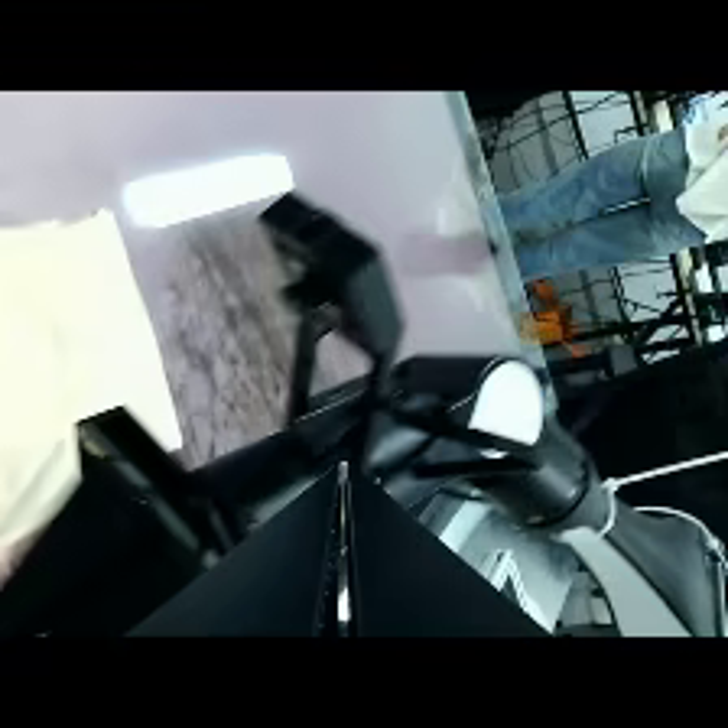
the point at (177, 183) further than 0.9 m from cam no
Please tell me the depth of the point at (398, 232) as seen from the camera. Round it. About 0.89 m.
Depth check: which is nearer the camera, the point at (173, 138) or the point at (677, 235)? The point at (173, 138) is closer.
